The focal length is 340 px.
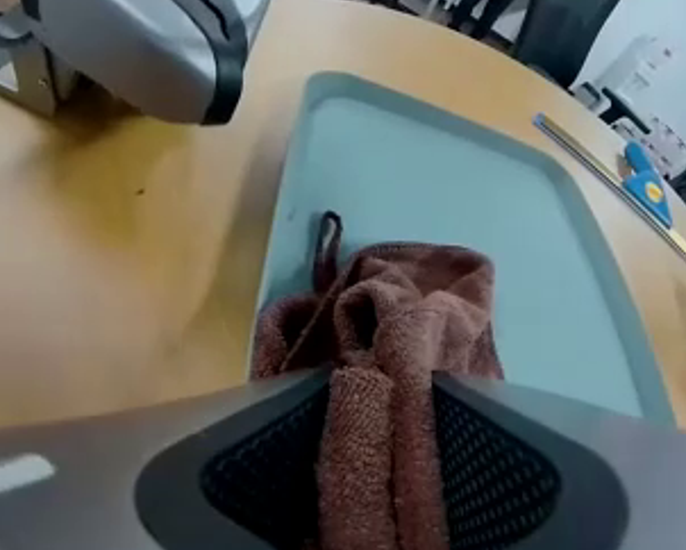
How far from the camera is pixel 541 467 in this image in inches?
2.31

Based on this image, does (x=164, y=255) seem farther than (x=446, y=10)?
No

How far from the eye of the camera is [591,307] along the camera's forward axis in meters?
0.20

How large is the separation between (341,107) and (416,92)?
0.09 meters

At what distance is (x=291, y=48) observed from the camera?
22.8 cm

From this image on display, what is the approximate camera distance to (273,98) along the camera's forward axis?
195 mm

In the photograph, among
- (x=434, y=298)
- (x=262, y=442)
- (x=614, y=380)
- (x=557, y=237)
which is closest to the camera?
(x=262, y=442)

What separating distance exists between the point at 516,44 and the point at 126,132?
1.10 meters

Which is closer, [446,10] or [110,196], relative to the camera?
[110,196]

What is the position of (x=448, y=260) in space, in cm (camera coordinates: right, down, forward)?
(4.3, -0.5, 13.7)

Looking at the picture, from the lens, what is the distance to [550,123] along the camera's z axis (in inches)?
12.74

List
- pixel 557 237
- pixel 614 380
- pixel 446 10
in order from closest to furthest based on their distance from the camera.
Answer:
pixel 614 380, pixel 557 237, pixel 446 10

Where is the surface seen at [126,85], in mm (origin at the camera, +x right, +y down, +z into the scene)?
(-53, -42, 67)

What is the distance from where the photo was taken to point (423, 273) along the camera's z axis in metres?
0.14

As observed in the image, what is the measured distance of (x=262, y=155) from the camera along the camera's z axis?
0.563 ft

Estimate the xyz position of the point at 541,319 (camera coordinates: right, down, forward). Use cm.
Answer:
(11.3, 2.9, 18.2)

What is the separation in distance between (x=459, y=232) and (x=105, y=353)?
0.18 m

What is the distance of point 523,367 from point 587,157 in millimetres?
305

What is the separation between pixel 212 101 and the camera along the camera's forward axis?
0.07m

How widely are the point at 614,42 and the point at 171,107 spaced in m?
4.22

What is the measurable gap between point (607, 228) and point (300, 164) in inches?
11.36

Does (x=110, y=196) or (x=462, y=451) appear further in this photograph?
(x=110, y=196)

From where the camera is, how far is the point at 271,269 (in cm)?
14.2
